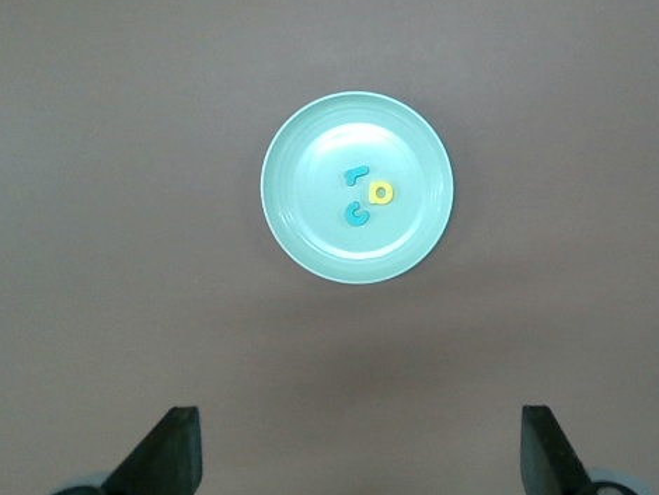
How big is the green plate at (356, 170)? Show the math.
Physical span ≈ 19.7 cm
Opposite edges: (261, 187), (453, 187)
Apparent span = 453 − 261 = 192 px
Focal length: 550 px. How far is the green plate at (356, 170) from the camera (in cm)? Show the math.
Distance from the camera = focal length × physical span ÷ apparent span = 550 × 19.7 ÷ 192 = 56.4 cm
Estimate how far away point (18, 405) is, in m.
0.600
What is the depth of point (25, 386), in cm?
59.8
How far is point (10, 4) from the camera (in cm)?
55.6
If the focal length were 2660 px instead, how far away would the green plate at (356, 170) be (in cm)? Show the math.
Distance from the camera = focal length × physical span ÷ apparent span = 2660 × 19.7 ÷ 192 = 272.9 cm
